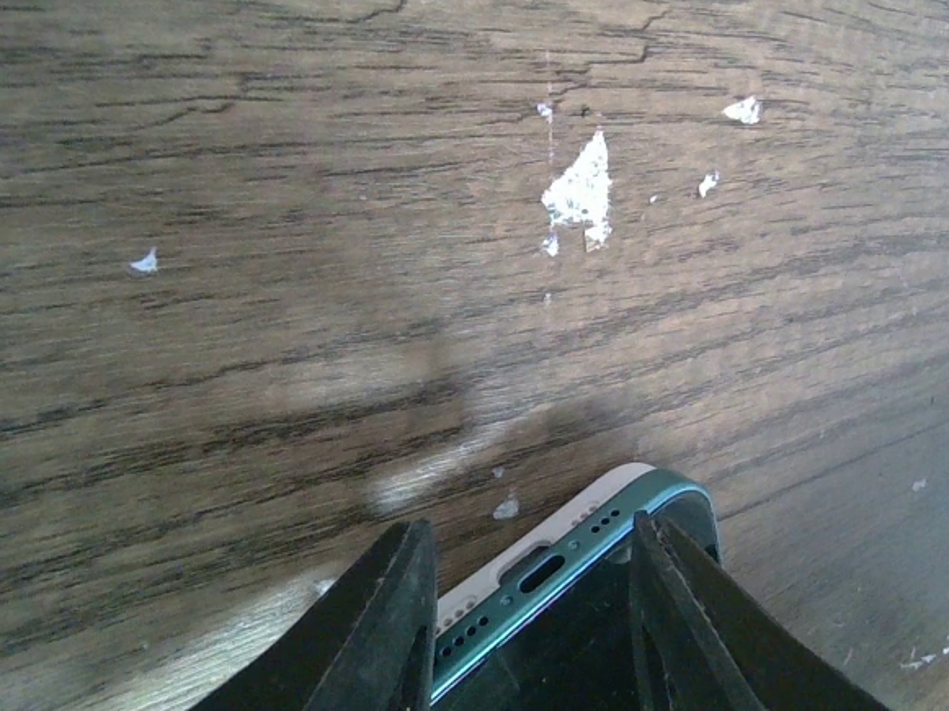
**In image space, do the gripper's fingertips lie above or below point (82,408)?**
below

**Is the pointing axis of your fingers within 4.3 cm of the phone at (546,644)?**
yep

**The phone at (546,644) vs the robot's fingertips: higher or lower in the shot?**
lower

